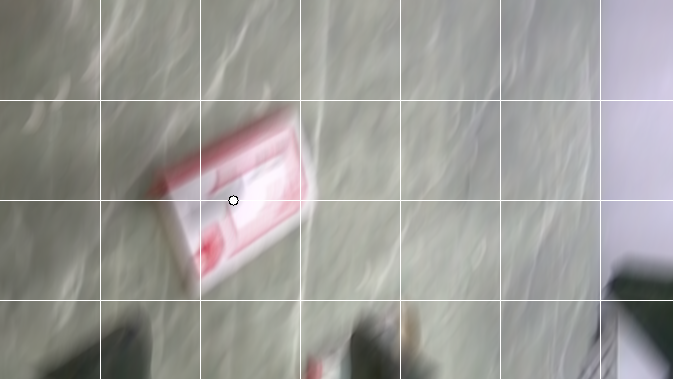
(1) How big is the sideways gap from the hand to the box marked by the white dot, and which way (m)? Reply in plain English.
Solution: 0.008m to the left or so.
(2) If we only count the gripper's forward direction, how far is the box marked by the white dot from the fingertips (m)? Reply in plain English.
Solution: 0.070m along the approach axis.
